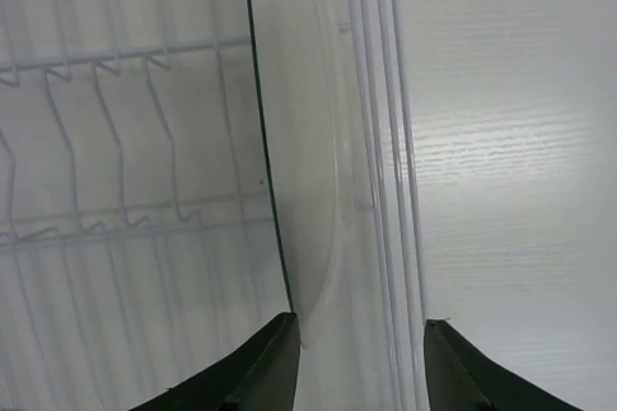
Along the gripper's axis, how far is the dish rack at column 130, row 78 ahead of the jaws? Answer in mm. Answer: 215 mm
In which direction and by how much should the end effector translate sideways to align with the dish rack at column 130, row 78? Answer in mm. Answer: 147 mm left
